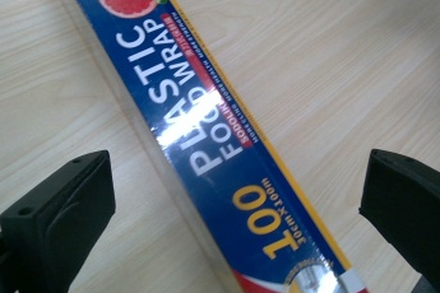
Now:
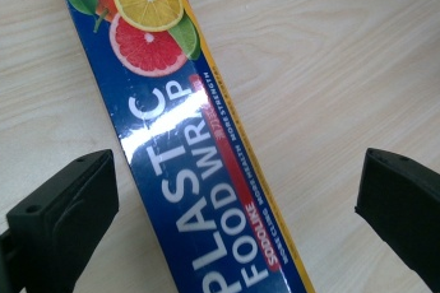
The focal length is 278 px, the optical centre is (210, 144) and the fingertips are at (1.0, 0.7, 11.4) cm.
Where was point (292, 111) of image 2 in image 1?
[260, 60]
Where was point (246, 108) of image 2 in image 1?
[221, 60]
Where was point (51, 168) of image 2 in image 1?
[63, 120]
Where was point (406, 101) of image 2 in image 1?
[359, 45]
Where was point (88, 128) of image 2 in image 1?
[89, 86]
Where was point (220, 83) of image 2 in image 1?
[185, 20]
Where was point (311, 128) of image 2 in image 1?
[279, 71]
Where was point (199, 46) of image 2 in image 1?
out of view
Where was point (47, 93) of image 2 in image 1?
[53, 63]
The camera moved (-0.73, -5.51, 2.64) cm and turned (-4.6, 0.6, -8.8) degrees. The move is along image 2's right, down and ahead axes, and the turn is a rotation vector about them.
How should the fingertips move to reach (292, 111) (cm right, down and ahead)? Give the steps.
Same point in image 1: (260, 60)
Lens distortion: small
With the camera's turn undone = (260, 60) rotated by (4.6, -0.6, 8.8) degrees = (273, 44)
Parallax in y = 44 − 111 = -67 px
Pixels from centre = 44 − 144 = -100 px
Depth = (focal length × move down − pixels from centre × move ahead) / parallax = (278 × (-5.51) − (-100) × 2.64) / (-67) = (-1531.78 − (-264)) / (-67) = -1267.78 / (-67) = 18.9 cm
Right of the camera = (x − centre x) × depth / focal length = (292 − 210) × 18.9 / 278 = 5.6 cm
Down from the camera = (y − centre y) × depth / focal length = (111 − 144) × 18.9 / 278 = -2.2 cm
From the fingertips = (right, down, depth) − fingertips = (5.6, -2.2, 18.9) − (1.0, 0.7, 11.4) = (4.6, -2.9, 7.5) cm
Is that point where the fingertips would close? no
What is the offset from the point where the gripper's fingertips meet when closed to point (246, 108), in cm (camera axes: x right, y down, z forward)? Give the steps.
Same point in image 1: (221, 60)
Lens distortion: small
With the camera's turn undone = (221, 60) rotated by (4.6, -0.6, 8.8) degrees = (233, 38)
Parallax in y = 38 − 108 = -70 px
Pixels from centre = 38 − 144 = -106 px
Depth = (focal length × move down − pixels from centre × move ahead) / parallax = (278 × (-5.51) − (-106) × 2.64) / (-70) = (-1531.78 − (-279.84)) / (-70) = -1251.94 / (-70) = 17.9 cm
Right of the camera = (x − centre x) × depth / focal length = (246 − 210) × 17.9 / 278 = 2.3 cm
Down from the camera = (y − centre y) × depth / focal length = (108 − 144) × 17.9 / 278 = -2.3 cm
From the fingertips = (right, down, depth) − fingertips = (2.3, -2.3, 17.9) − (1.0, 0.7, 11.4) = (1.3, -3.0, 6.5) cm
Is that point where the fingertips would close? no
